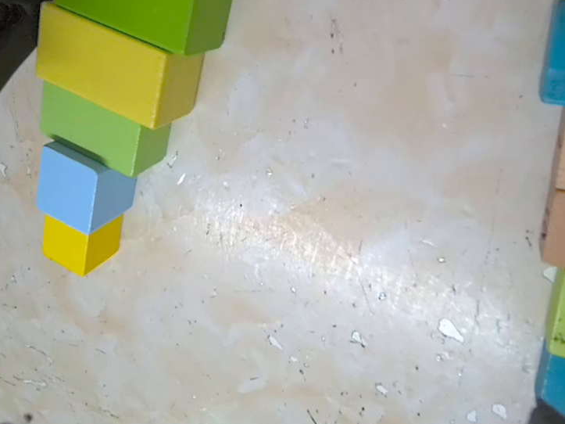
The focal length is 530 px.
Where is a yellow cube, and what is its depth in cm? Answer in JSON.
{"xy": [98, 63], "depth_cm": 20.3}
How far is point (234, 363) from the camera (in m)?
0.253
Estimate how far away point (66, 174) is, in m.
0.222
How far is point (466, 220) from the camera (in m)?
0.195
